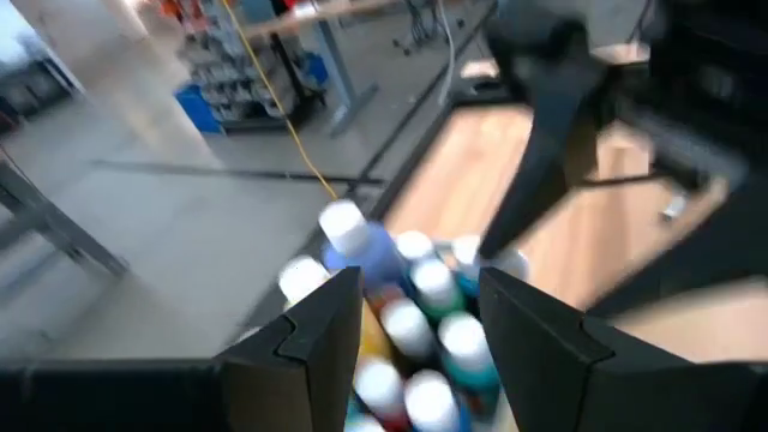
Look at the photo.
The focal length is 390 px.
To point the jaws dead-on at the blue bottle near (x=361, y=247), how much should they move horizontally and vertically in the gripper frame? The sideways and vertical offset from the gripper's axis to the blue bottle near (x=361, y=247) is 0.028 metres to the left and 0.052 metres down.
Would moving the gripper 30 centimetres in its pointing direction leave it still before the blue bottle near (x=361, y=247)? No
